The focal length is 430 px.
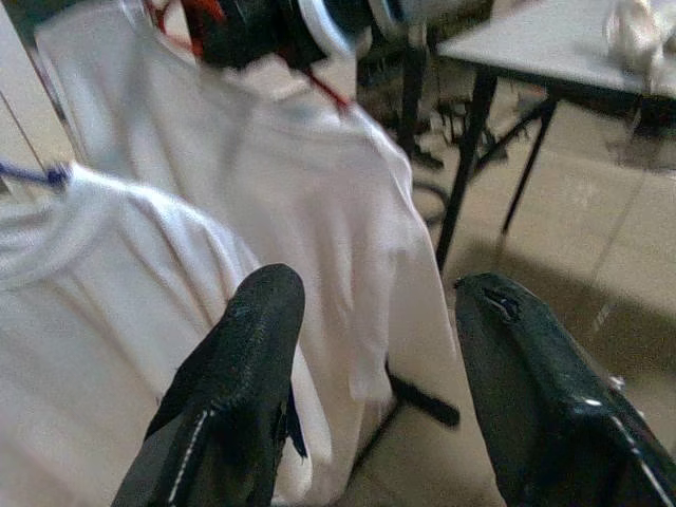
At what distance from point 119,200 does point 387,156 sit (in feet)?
0.597

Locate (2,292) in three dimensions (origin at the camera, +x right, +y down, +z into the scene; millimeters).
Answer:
(-181, 21, 229)

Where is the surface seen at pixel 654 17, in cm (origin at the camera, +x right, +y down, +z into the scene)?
(39.3, -29.5, 53.4)

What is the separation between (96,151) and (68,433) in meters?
0.246

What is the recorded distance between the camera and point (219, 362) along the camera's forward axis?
65 millimetres

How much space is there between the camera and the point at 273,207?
0.360m

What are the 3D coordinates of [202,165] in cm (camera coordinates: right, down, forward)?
(-11.9, -7.6, 36.9)

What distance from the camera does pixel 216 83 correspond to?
0.338m

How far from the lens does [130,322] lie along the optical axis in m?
0.264

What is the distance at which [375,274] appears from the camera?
14.39 inches

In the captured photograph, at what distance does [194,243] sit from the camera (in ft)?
0.758

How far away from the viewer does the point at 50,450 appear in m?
0.308

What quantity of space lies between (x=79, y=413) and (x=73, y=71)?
0.280m

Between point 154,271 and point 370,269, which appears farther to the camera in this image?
point 370,269

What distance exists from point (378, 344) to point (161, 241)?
24.4 centimetres

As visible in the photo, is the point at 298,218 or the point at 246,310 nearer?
the point at 246,310

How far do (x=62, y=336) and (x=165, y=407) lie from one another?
0.794 ft

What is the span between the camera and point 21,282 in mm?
229

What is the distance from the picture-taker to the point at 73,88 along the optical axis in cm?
37.1

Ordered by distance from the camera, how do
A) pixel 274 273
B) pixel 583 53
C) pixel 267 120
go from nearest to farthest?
pixel 274 273
pixel 267 120
pixel 583 53

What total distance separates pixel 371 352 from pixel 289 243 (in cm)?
13.6

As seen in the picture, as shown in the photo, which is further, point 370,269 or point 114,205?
point 370,269

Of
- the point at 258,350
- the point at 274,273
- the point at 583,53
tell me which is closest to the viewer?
the point at 258,350
